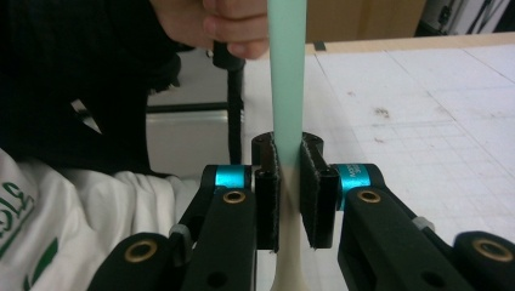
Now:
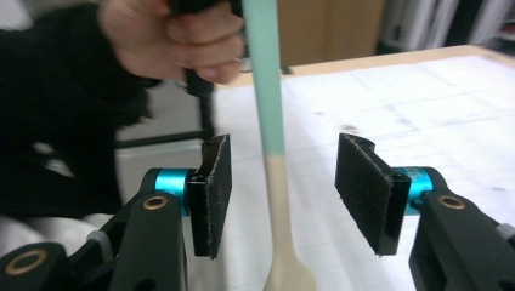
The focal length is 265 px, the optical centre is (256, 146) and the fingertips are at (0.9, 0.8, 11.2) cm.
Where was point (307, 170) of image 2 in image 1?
[333, 150]
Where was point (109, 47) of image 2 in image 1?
[152, 9]
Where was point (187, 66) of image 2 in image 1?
[218, 39]
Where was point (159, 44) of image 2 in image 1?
[195, 10]
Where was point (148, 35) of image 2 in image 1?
[186, 2]
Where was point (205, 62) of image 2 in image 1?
[235, 37]
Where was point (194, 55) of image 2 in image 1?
[226, 29]
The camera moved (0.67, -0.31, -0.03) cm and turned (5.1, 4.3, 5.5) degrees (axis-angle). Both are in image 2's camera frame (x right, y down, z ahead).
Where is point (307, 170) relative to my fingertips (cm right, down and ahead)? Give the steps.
In image 1: (333, 150)
Lens distortion: small
Without the rotation = (333, 150) rotated by (-5.1, -4.3, -5.5) degrees = (313, 167)
Disparity in x = 313 - 307 = 6 px, too small to triangulate
Estimated depth ≈ 28.3 cm
Right of the camera = (x - centre x) * depth / focal length = (307 - 256) * 28.3 / 265 = 5.4 cm
Down from the camera = (y - centre y) * depth / focal length = (170 - 146) * 28.3 / 265 = 2.6 cm
From the fingertips = (right, down, depth) - fingertips = (5.4, 2.6, 28.3) - (0.9, 0.8, 11.2) = (4.5, 1.8, 17.1) cm
Would the fingertips close on that exact spot? no
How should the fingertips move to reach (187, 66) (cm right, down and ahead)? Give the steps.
In image 1: (218, 39)
Lens distortion: small
Without the rotation = (218, 39) rotated by (-5.1, -4.3, -5.5) degrees = (190, 69)
Disparity in x = 190 - 187 = 3 px, too small to triangulate
Estimated depth ≈ 20.1 cm
Right of the camera = (x - centre x) * depth / focal length = (187 - 256) * 20.1 / 265 = -5.2 cm
Down from the camera = (y - centre y) * depth / focal length = (66 - 146) * 20.1 / 265 = -6.1 cm
From the fingertips = (right, down, depth) - fingertips = (-5.2, -6.1, 20.1) - (0.9, 0.8, 11.2) = (-6.1, -6.9, 8.9) cm
Would the fingertips close on that exact spot? no
